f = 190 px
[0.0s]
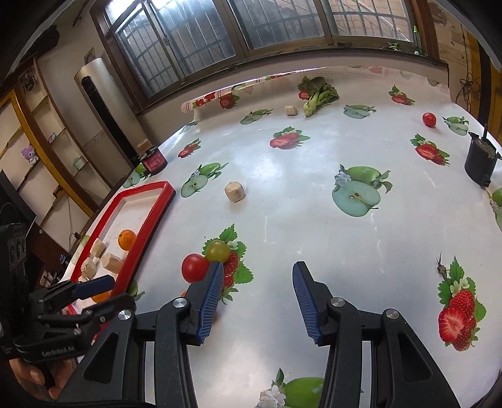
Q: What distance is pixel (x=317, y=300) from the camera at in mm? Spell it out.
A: Seventy-nine millimetres.
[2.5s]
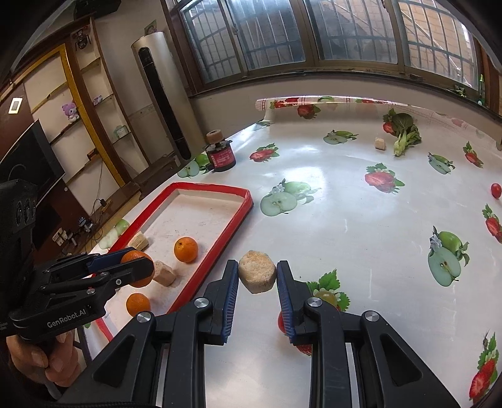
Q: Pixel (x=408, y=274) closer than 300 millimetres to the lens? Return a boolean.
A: True
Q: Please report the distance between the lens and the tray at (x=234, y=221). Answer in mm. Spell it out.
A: Two hundred sixty-one millimetres.
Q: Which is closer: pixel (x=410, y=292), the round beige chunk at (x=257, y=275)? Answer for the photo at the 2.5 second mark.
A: The round beige chunk at (x=257, y=275).
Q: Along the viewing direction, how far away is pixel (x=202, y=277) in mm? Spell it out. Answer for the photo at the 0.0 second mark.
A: One hundred eighty-nine millimetres.
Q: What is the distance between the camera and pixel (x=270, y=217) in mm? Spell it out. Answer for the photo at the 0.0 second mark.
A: Two hundred thirty millimetres.
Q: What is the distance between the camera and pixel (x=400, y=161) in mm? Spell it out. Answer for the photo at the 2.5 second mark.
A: Three hundred one millimetres.
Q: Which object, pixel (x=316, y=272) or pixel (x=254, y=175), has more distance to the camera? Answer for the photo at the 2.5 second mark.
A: Pixel (x=254, y=175).
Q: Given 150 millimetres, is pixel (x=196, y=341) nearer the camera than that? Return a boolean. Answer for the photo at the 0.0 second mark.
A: True
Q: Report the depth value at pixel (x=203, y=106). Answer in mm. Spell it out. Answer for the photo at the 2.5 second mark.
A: One thousand seven hundred eighty millimetres.
